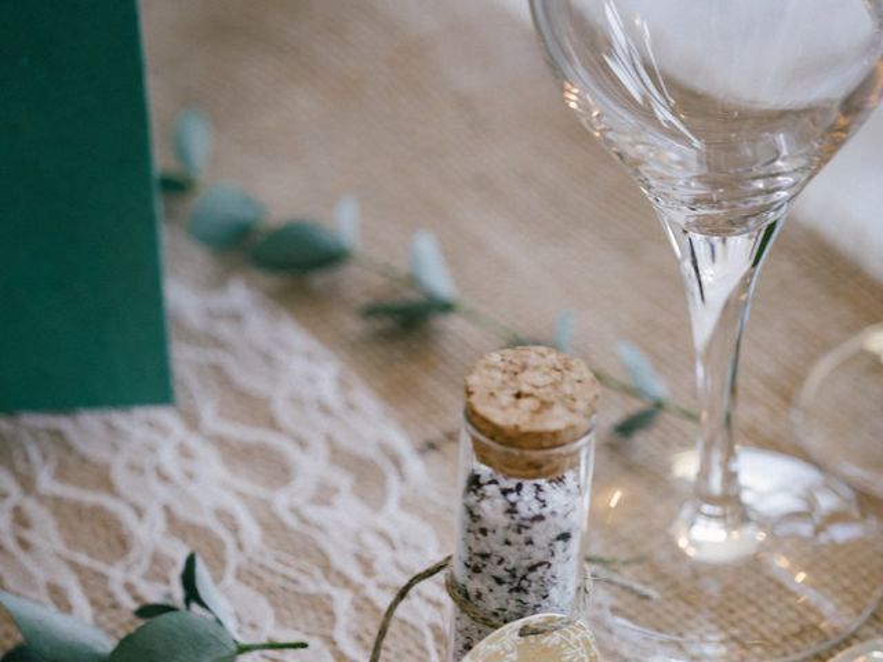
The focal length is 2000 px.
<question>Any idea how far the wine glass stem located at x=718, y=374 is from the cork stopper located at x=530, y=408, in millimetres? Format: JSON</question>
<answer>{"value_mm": 73}</answer>
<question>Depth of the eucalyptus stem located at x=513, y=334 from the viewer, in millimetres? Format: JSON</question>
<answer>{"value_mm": 495}</answer>
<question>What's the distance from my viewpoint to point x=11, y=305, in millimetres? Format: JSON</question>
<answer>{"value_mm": 464}</answer>
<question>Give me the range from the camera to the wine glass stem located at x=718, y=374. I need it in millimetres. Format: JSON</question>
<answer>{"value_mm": 429}</answer>
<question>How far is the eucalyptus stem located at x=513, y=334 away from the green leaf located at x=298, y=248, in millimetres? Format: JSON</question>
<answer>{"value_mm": 61}</answer>
